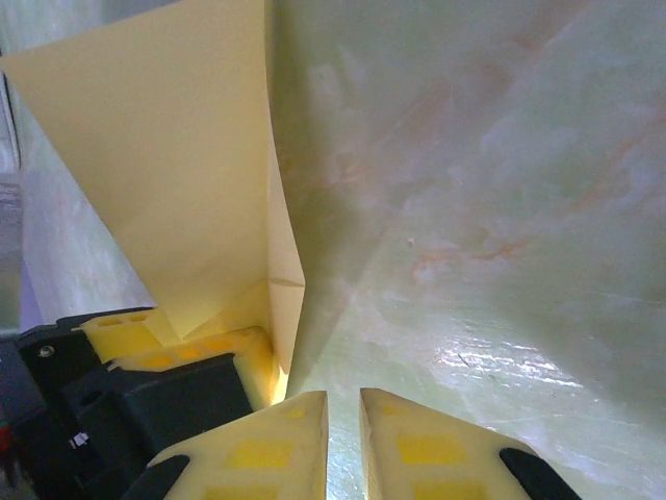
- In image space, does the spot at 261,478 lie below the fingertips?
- yes
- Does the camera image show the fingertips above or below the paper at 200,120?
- below
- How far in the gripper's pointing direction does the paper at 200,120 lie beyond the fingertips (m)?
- 0.076 m
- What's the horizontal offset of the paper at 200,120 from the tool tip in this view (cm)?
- 4.9 cm left
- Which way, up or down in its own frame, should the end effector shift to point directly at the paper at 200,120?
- up
